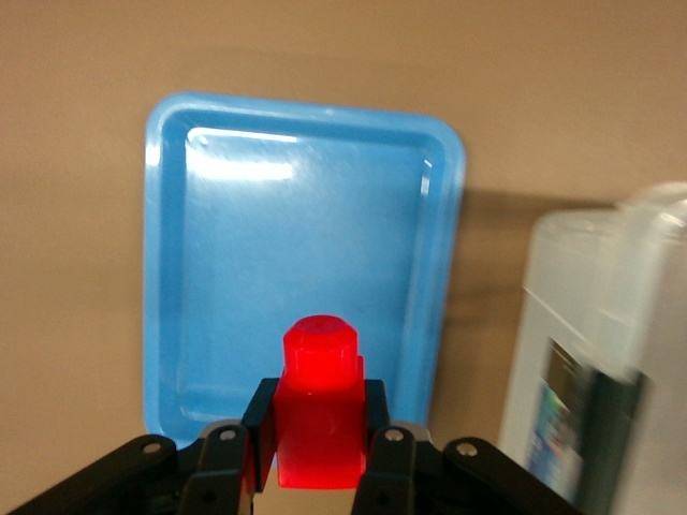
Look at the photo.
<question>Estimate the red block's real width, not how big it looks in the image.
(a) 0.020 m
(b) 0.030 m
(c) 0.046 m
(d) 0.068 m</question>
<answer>b</answer>
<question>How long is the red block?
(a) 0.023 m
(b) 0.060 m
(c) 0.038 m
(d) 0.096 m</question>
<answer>b</answer>
